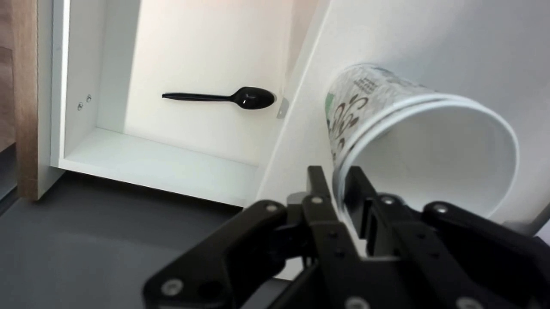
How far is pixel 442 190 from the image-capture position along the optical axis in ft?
0.64

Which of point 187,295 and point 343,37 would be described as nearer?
point 187,295

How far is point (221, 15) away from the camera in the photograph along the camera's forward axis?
0.36 metres

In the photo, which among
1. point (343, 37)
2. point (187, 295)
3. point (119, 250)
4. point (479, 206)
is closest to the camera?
point (187, 295)

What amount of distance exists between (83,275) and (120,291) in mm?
39

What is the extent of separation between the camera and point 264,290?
355 mm

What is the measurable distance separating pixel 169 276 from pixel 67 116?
31.2 centimetres

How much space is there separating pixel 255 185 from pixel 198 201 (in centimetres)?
13.5

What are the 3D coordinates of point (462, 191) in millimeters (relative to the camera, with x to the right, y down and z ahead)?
(110, 21, 187)

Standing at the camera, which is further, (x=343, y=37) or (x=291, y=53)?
(x=291, y=53)

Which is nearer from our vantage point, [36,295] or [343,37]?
[343,37]

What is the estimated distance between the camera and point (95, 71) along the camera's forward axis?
1.186 ft

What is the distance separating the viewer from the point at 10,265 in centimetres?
28.7

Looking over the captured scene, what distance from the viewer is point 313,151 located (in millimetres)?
286

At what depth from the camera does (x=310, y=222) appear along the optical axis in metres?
0.11

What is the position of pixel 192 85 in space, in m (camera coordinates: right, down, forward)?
(-0.107, -0.088, 0.395)

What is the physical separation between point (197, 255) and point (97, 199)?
0.34 m

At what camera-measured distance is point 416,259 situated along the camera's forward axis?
8.7 cm

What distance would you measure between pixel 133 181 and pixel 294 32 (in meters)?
0.26

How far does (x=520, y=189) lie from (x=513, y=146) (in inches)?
8.38

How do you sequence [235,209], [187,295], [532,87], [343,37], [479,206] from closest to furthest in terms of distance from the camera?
[187,295] < [479,206] < [343,37] < [532,87] < [235,209]

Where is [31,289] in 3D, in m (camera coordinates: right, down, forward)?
(-0.215, 0.117, 0.276)

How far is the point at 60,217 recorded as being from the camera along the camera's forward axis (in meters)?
0.34
